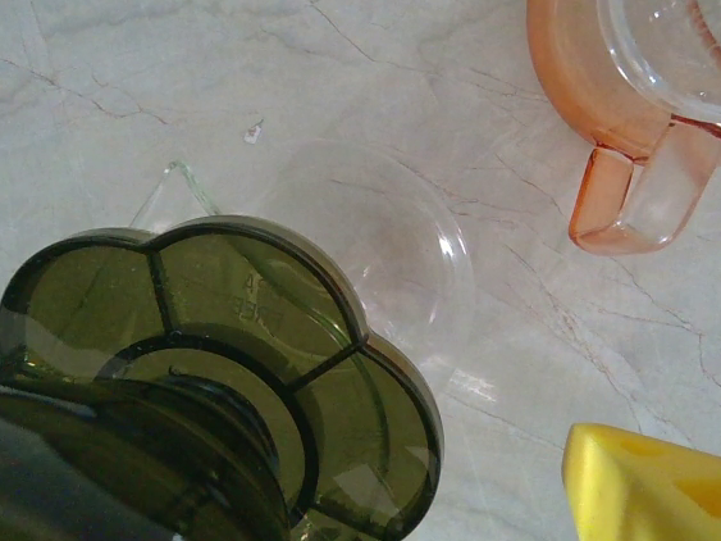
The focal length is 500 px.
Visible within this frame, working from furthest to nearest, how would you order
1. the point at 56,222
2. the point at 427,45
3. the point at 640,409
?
the point at 56,222 → the point at 640,409 → the point at 427,45

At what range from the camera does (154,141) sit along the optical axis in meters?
0.208

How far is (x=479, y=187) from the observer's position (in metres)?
0.190

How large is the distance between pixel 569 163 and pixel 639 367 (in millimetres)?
87

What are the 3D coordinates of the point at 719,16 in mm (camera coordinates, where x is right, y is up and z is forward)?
(63, 45, 85)

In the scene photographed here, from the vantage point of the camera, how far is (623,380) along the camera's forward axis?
0.201 meters

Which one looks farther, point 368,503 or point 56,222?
point 56,222

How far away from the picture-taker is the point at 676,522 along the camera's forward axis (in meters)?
0.060

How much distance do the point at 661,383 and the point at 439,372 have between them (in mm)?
88

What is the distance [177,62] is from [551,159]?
14.9 cm

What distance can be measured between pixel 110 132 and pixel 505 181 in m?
0.162

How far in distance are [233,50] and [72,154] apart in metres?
0.086

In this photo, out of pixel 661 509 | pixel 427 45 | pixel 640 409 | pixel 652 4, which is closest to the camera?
pixel 661 509

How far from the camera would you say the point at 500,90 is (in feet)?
0.590

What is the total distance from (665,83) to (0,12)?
9.58 inches

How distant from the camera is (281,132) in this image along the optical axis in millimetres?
198

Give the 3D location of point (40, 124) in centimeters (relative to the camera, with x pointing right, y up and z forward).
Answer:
(-13.7, 6.2, 21.5)

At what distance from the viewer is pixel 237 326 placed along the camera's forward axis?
0.307 feet

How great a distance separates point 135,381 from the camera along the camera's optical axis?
91 millimetres

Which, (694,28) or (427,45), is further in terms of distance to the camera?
(427,45)

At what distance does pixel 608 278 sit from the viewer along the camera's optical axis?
0.191 metres

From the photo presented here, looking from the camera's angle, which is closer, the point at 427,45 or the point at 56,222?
the point at 427,45

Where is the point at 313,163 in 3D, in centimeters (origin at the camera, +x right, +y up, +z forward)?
(-1.9, 4.2, 19.9)
